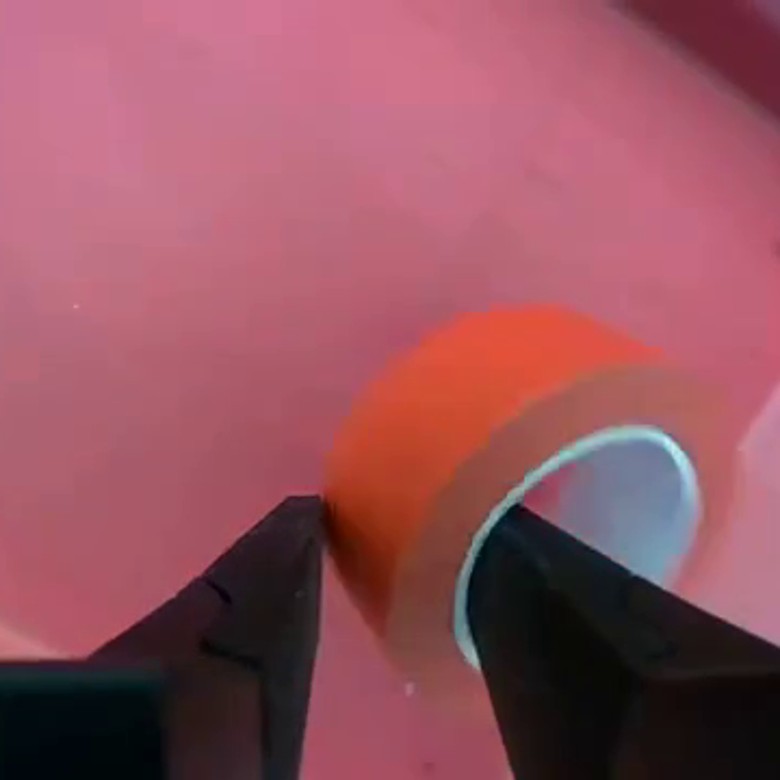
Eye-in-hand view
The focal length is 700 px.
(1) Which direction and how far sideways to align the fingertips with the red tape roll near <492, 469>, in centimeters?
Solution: 1.2 centimeters to the right
